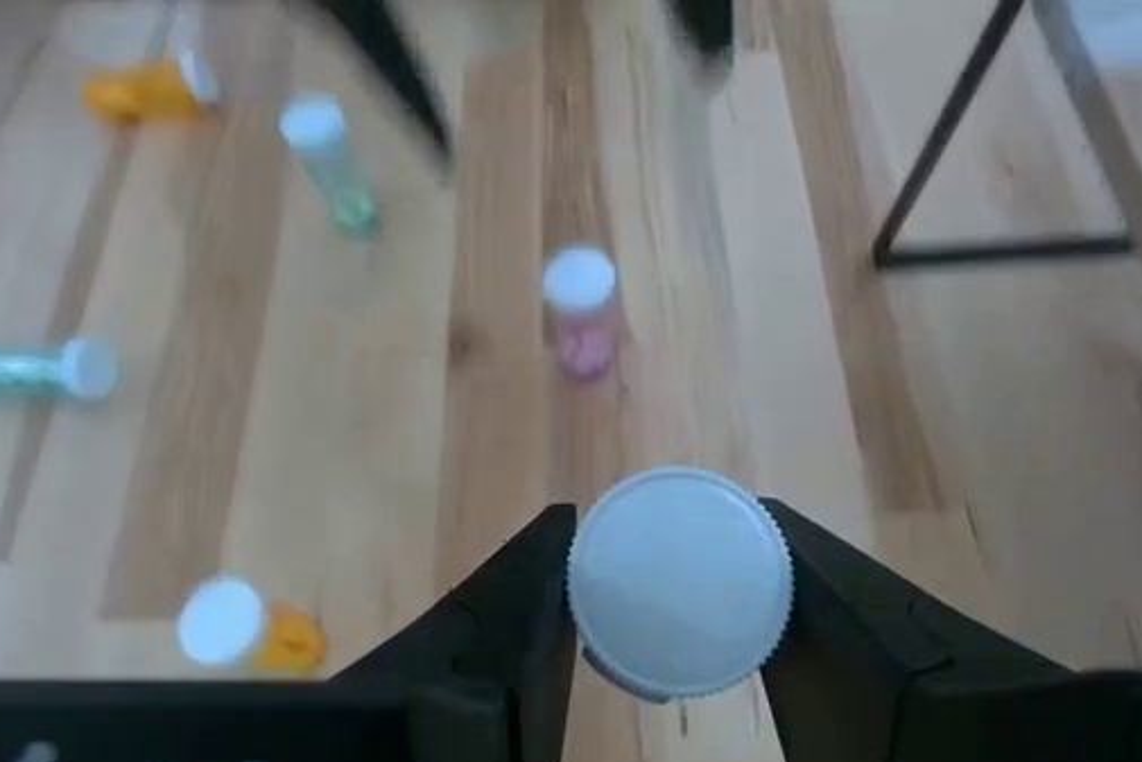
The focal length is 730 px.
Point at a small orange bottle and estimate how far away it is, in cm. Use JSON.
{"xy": [163, 89], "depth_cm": 38.8}
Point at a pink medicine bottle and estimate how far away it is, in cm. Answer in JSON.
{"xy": [582, 279], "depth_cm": 27.0}
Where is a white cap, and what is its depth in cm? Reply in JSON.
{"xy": [681, 584], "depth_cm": 8.3}
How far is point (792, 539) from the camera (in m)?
0.09
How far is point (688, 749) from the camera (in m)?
0.26
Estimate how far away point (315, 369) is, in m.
0.33
